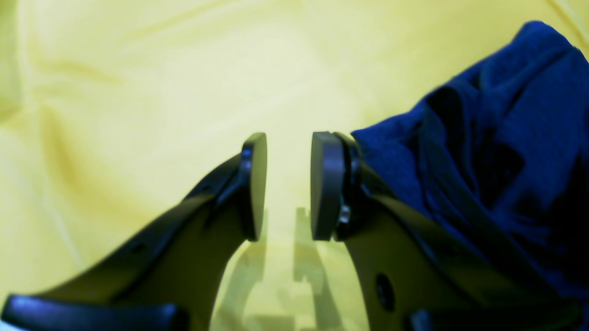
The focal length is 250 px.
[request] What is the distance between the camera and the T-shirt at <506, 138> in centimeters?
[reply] Somewhere near 18.3 cm.
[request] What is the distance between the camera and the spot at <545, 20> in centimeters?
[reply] Somewhere near 23.1 cm.
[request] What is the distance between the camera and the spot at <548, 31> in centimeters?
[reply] Somewhere near 19.9 cm.
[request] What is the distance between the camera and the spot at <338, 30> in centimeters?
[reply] Somewhere near 23.4 cm.
